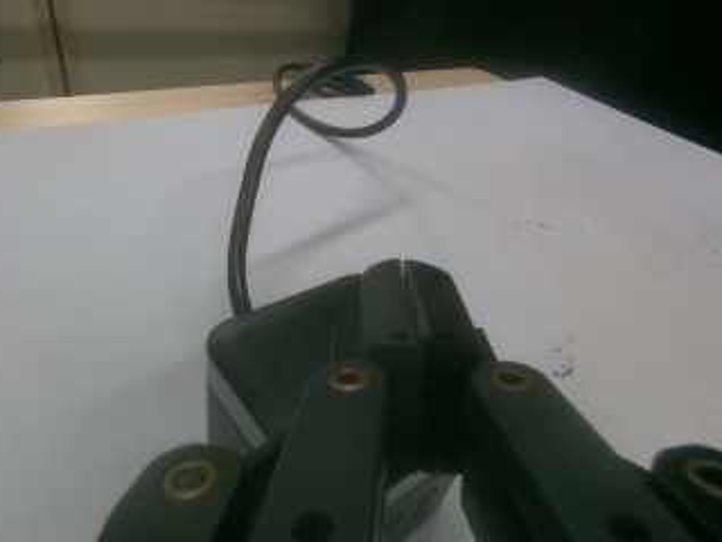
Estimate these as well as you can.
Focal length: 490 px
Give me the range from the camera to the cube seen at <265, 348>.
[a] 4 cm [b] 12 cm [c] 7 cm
[b]
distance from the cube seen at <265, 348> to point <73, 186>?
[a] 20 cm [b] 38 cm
[a]
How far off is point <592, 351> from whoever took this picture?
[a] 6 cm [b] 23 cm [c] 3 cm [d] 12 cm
[b]
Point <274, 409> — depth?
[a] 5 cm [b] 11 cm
[b]
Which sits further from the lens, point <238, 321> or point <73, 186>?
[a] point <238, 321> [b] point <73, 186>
[b]
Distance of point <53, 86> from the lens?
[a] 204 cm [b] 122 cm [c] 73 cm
[b]
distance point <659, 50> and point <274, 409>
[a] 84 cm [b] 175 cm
[a]
